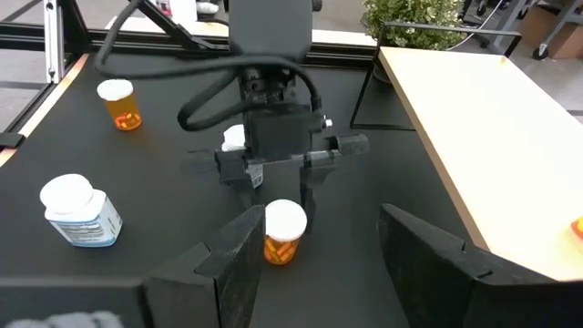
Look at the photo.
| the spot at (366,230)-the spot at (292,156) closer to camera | The spot at (292,156) |
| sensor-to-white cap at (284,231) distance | 28.8 cm |
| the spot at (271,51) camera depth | 21.0 cm |
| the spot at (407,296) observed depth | 8.4 cm |
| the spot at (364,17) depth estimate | 54.6 cm |
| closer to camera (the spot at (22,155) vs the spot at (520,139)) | The spot at (520,139) |
